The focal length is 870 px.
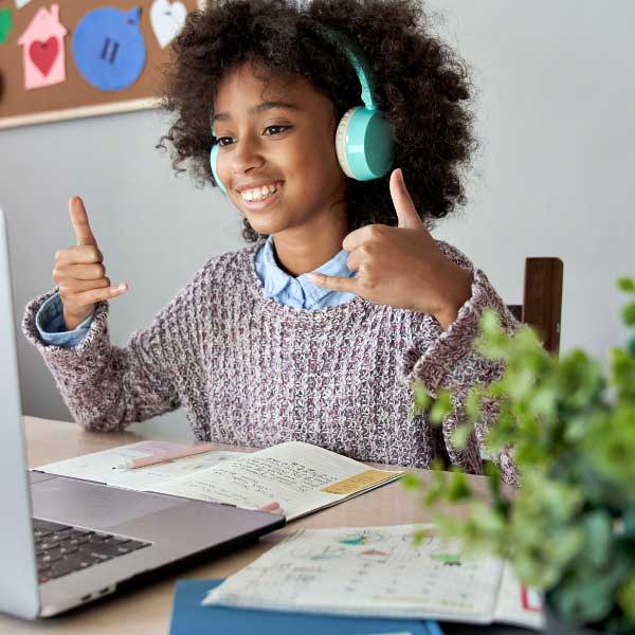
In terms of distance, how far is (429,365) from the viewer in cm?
81

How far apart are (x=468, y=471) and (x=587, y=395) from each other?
0.75 meters

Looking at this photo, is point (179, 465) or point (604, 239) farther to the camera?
point (604, 239)

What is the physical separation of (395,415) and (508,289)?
0.61 meters

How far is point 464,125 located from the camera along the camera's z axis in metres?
1.22

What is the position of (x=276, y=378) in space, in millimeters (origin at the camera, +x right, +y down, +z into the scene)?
(-51, 77, 1094)

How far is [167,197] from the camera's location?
198 centimetres

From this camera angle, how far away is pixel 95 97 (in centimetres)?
200

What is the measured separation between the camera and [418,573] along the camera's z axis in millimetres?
503

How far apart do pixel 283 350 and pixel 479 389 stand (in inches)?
30.6

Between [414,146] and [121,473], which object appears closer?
[121,473]

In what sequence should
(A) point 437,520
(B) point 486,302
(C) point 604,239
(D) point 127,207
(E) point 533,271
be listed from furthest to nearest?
(D) point 127,207 → (C) point 604,239 → (E) point 533,271 → (B) point 486,302 → (A) point 437,520

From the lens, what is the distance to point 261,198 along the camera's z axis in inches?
41.7

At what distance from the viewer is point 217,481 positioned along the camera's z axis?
0.76 m

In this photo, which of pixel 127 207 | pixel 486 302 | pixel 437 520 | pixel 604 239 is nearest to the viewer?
pixel 437 520

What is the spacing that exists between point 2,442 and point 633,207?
1.18 metres

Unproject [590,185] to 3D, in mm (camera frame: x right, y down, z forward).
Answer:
(451, -218, 1438)

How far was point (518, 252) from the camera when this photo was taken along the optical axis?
60.4 inches

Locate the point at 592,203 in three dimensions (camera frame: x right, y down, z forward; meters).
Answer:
(0.46, -0.19, 1.44)

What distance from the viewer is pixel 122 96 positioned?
195 cm

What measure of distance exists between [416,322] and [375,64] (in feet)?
1.12

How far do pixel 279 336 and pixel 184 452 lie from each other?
0.23 metres

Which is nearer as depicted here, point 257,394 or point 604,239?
point 257,394
